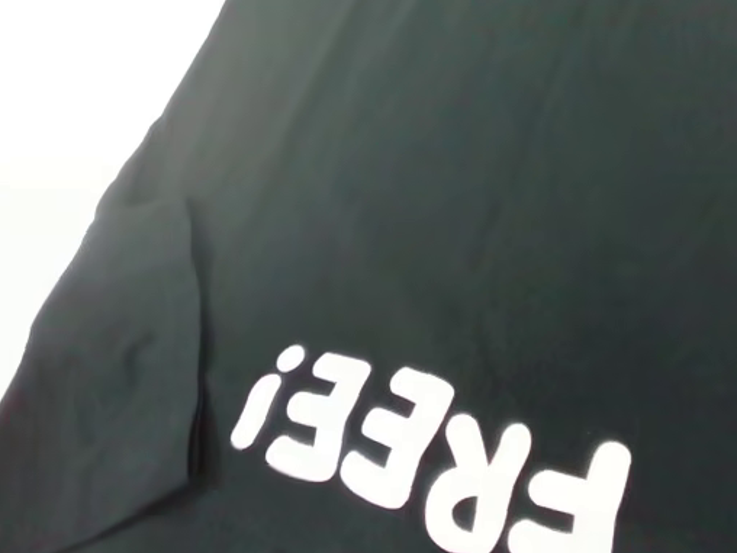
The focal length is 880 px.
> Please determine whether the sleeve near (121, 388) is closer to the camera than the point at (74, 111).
Yes
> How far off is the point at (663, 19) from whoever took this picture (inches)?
The camera is 14.9 inches from the point at (663, 19).
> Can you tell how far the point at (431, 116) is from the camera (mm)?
It's about 423 millimeters away.
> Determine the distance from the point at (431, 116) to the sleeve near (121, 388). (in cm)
That's roughly 20.4 centimeters.
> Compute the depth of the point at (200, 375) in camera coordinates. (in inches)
Somewhere near 16.5 inches.
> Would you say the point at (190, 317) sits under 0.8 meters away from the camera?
Yes
